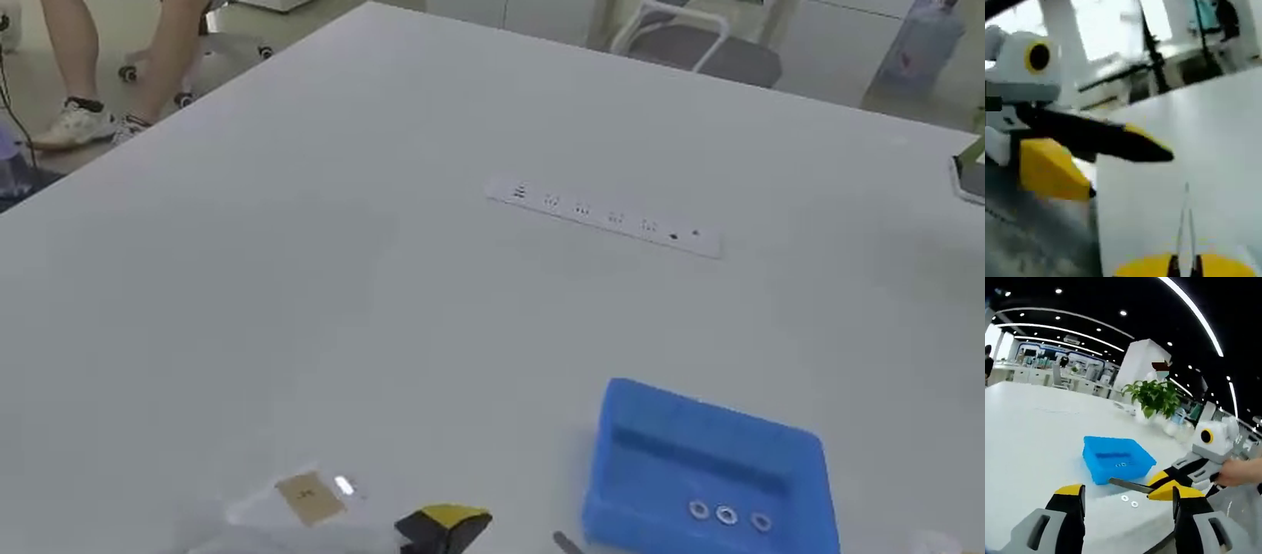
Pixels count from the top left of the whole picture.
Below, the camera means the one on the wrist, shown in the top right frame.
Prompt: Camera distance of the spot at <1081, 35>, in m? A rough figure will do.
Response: 3.80 m

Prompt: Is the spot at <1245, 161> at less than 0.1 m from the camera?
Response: No

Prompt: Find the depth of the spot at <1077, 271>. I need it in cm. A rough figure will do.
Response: 22 cm

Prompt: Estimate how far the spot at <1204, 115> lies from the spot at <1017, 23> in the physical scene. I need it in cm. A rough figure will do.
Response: 419 cm

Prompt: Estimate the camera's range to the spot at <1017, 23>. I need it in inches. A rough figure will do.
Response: 141 in

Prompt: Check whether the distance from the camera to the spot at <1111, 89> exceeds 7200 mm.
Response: No

